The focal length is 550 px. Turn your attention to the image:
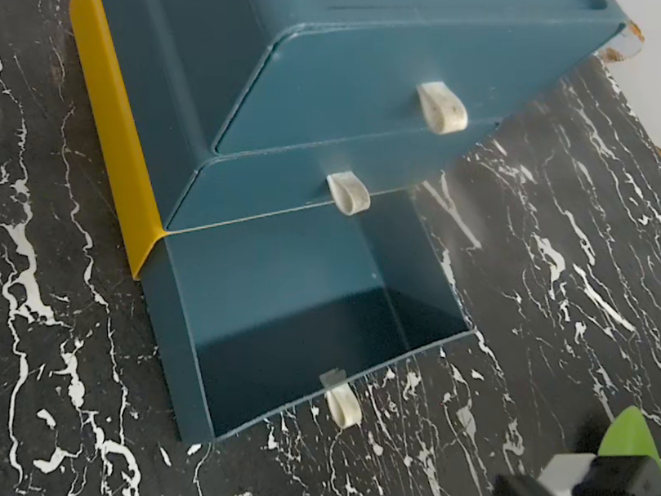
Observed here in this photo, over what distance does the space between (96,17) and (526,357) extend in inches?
15.77

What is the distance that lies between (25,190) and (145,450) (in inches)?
6.45

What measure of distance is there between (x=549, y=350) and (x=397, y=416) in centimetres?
16.8

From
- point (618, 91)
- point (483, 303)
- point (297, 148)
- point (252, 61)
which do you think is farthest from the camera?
point (618, 91)

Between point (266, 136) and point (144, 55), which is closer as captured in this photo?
point (266, 136)

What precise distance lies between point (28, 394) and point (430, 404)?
0.27 m

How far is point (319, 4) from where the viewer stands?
0.560 ft

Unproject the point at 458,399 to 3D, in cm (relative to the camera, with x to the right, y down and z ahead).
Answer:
(8.7, 10.1, 43.2)

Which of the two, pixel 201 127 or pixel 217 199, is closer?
pixel 201 127

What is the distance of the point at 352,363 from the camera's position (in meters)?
0.39

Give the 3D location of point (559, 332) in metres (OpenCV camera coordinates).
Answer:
(0.185, 0.064, 0.512)

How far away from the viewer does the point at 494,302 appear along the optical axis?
486mm

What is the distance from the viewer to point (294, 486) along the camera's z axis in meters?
0.34

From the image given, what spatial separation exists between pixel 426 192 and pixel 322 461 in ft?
0.77

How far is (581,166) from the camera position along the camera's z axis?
0.63 metres

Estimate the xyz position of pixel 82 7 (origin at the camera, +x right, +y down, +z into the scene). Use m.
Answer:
(-0.162, -0.147, 0.325)

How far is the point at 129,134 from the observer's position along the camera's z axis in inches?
11.20

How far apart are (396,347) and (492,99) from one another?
193 millimetres

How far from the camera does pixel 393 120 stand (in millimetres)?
261

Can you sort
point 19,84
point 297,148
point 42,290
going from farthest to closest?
point 19,84
point 42,290
point 297,148

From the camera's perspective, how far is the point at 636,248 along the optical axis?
2.027 ft

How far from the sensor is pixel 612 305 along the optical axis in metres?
0.56

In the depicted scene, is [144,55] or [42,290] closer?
[144,55]
